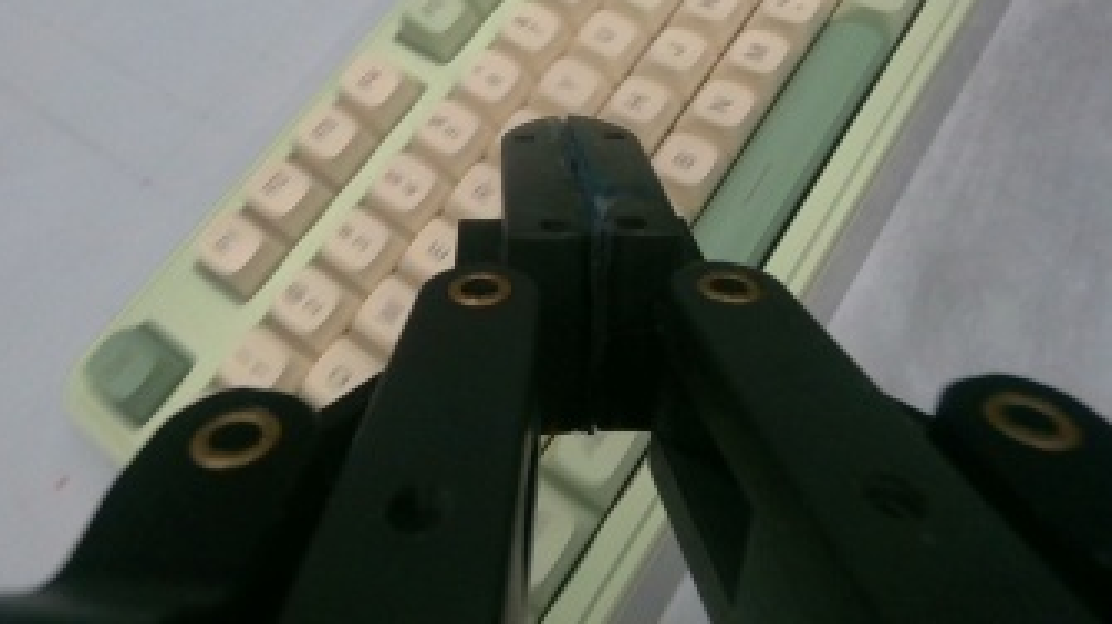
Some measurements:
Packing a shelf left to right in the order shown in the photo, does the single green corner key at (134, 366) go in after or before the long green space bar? before
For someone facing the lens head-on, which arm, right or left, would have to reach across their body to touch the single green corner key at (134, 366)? left
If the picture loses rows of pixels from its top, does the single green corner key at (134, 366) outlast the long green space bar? yes
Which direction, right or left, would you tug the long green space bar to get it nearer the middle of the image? left
